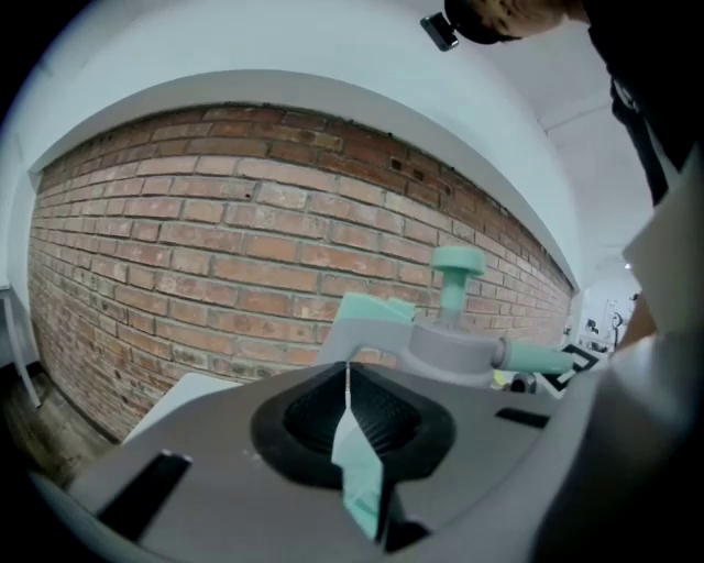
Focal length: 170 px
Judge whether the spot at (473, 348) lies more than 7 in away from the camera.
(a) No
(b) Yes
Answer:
a
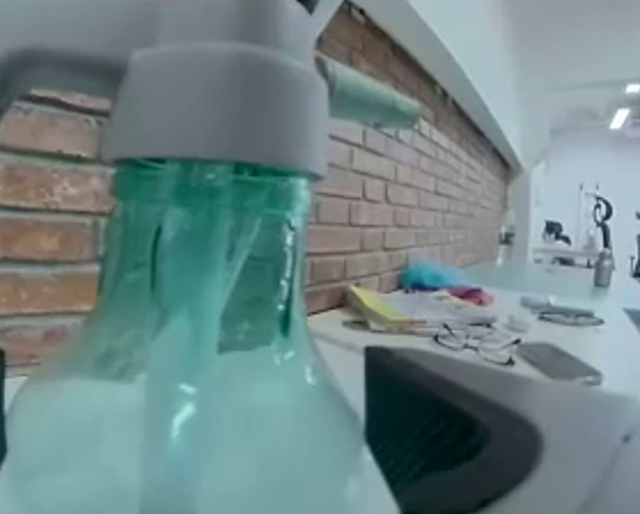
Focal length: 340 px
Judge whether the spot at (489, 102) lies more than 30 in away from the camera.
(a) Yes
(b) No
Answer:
a
